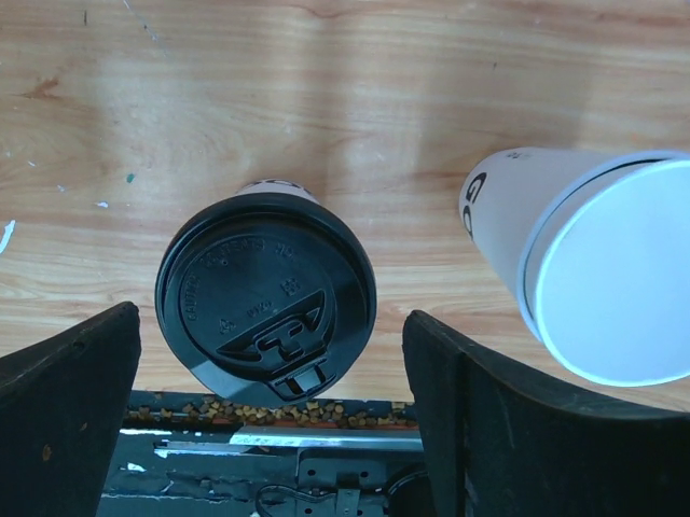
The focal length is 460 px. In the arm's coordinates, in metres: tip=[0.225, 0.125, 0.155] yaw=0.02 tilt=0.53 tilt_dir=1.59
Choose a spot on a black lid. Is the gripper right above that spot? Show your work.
Black lid: pixel (265, 282)
Where the gripper would land: (273, 285)
Error right in the image ~ -0.003 m
Error up in the image ~ 0.001 m
Image right, in the arm's axes = (cos(yaw), sin(yaw)) = (cos(0.02), sin(0.02)) = (1.000, 0.020)
Image up, in the arm's axes = (-sin(yaw), cos(yaw)) = (-0.020, 1.000)
Move = error right * image right + error up * image up = -0.003 * (1.000, 0.020) + 0.001 * (-0.020, 1.000) = (-0.003, 0.001) m
Goal = tip + move = (0.225, 0.125) + (-0.003, 0.001) = (0.222, 0.126) m
Distance to move = sqrt((-0.003)**2 + 0.001**2) = 0.003 m
Lined up (within 0.02 m)? 0.003 < 0.02, so yes
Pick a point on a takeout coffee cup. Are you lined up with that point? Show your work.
Takeout coffee cup: pixel (608, 234)
Where the gripper would land: (273, 285)
Error right in the image ~ 0.116 m
Error up in the image ~ 0.020 m
Image right, in the arm's axes = (cos(yaw), sin(yaw)) = (cos(0.02), sin(0.02)) = (1.000, 0.020)
Image up, in the arm's axes = (-sin(yaw), cos(yaw)) = (-0.020, 1.000)
Move = error right * image right + error up * image up = 0.116 * (1.000, 0.020) + 0.020 * (-0.020, 1.000) = (0.116, 0.022) m
Goal = tip + move = (0.225, 0.125) + (0.116, 0.022) = (0.341, 0.147) m
Distance to move = sqrt(0.116**2 + 0.022**2) = 0.118 m
Lined up (within 0.02 m)? 0.118 >= 0.02, so no
